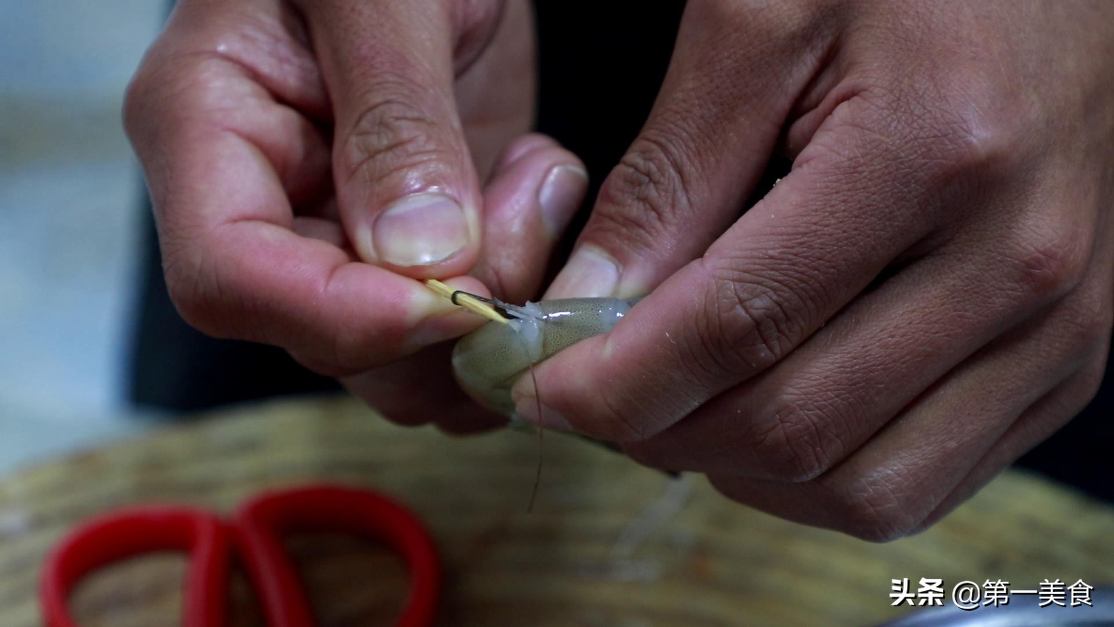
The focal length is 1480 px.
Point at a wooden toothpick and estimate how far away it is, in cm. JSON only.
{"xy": [466, 300], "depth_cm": 24.1}
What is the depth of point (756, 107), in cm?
23.5
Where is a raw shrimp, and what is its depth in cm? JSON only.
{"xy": [528, 342], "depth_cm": 24.8}
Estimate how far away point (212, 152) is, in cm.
25.3
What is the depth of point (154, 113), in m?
0.261
